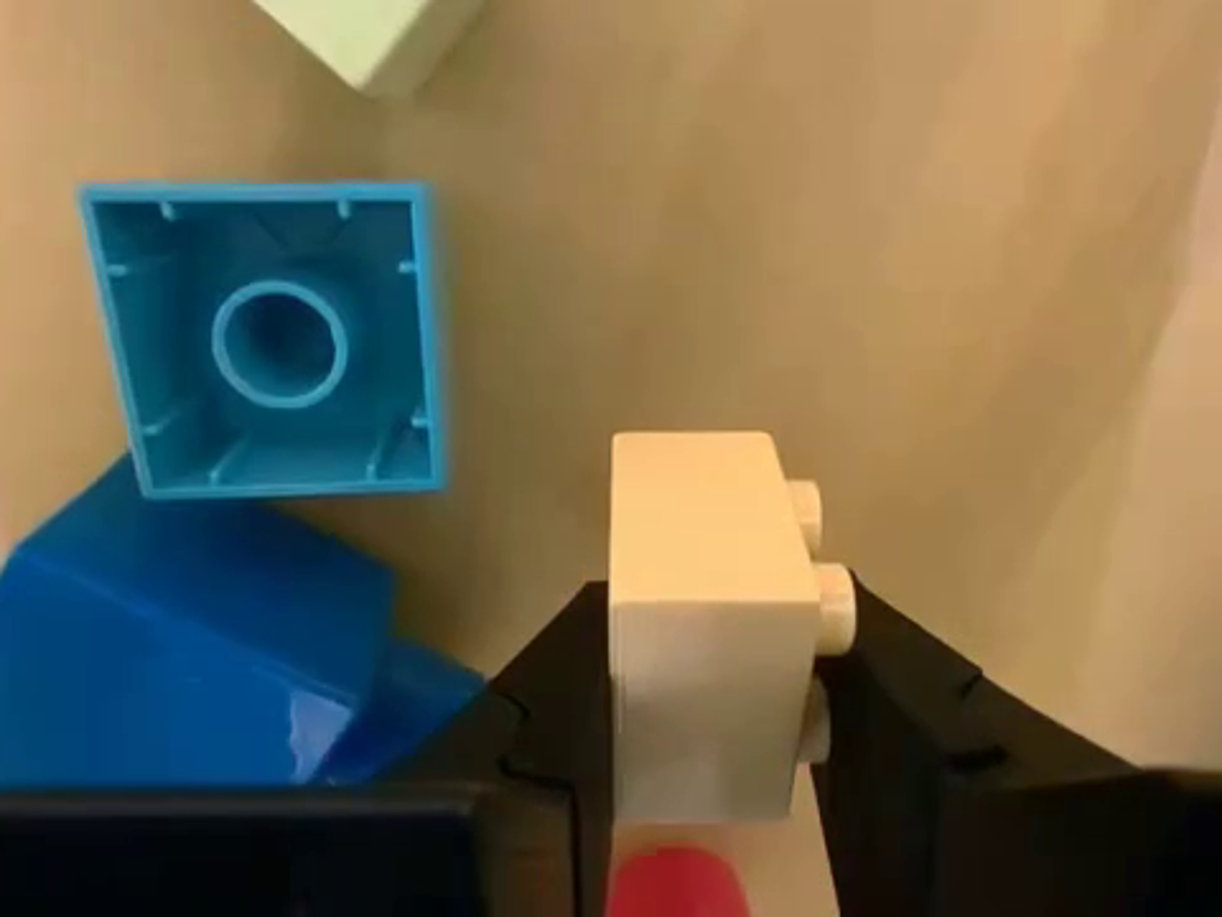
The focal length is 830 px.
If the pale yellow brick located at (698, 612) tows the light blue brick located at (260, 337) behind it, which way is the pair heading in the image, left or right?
Right.
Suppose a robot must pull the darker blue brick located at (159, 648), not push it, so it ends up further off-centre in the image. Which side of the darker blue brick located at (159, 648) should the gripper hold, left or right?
Left.
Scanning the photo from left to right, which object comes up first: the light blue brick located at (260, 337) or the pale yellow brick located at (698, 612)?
The light blue brick.
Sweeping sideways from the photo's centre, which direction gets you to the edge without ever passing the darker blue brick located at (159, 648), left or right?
Right.
